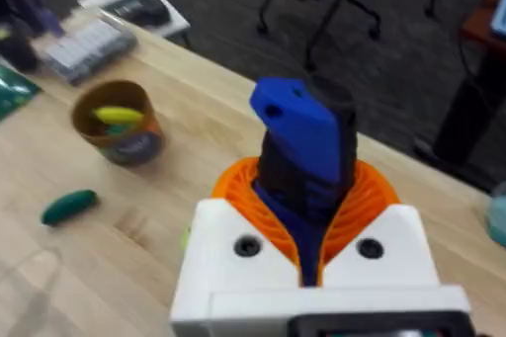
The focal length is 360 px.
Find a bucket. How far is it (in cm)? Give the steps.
Pixel: (130, 147)
Edges: (99, 85), (134, 164)
Size in the image = √((134 − 99)² + (164 − 85)²) = 86 px
Actual size ≈ 16.7 cm
Depth = focal length × actual size / size in the image = 360 × 16.7 / 86 = 69.9 cm
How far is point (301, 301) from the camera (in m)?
0.10
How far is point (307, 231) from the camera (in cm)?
16.6
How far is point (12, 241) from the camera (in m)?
0.61
